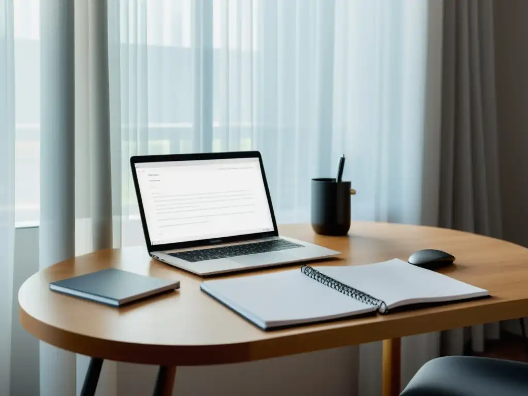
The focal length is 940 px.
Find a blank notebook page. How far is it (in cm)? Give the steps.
Position in the image: (283, 299)
Opposite edges: (201, 286), (374, 309)
Size in the image = √((374 - 201)² + (309 - 286)²) = 175 px
Actual size ≈ 23.0 cm
Depth = focal length · actual size / size in the image = 940 · 23.0 / 175 = 123.5 cm
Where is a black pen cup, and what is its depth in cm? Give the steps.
Position in the image: (330, 206)
Opposite edges: (329, 178), (332, 235)
Size in the image = √((332 - 329)² + (235 - 178)²) = 57 px
Actual size ≈ 10.2 cm
Depth = focal length · actual size / size in the image = 940 · 10.2 / 57 = 168.2 cm
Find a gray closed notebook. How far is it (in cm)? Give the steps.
Position in the image: (113, 286)
Opposite edges: (49, 287), (178, 286)
Size in the image = √((178 - 49)² + (287 - 286)²) = 129 px
Actual size ≈ 17.7 cm
Depth = focal length · actual size / size in the image = 940 · 17.7 / 129 = 129.0 cm
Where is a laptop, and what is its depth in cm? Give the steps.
Position in the image: (213, 213)
Opposite edges: (133, 178), (337, 254)
Size in the image = √((337 - 133)² + (254 - 178)²) = 218 px
Actual size ≈ 36.6 cm
Depth = focal length · actual size / size in the image = 940 · 36.6 / 218 = 157.8 cm
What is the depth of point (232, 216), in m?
1.62
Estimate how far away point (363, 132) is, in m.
2.11
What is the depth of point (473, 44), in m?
2.23
